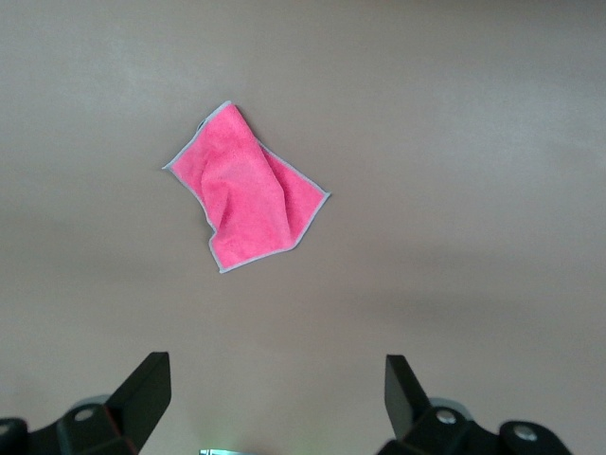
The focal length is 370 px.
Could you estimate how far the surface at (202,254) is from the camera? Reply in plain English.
The camera sees the surface at (202,254) at a depth of 23.5 inches.
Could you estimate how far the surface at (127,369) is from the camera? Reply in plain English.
The camera sees the surface at (127,369) at a depth of 25.2 inches.
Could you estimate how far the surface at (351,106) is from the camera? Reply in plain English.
The camera sees the surface at (351,106) at a depth of 21.5 inches.
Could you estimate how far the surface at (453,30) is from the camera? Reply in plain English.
The camera sees the surface at (453,30) at a depth of 20.7 inches.
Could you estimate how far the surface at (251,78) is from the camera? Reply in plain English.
The camera sees the surface at (251,78) at a depth of 21.2 inches.
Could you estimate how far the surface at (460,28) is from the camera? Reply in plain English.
The camera sees the surface at (460,28) at a depth of 20.6 inches.
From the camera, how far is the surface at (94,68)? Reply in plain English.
Judging by eye, the surface at (94,68) is 20.9 inches from the camera.
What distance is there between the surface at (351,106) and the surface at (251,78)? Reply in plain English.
The vector from the surface at (351,106) to the surface at (251,78) has a length of 6.1 inches.
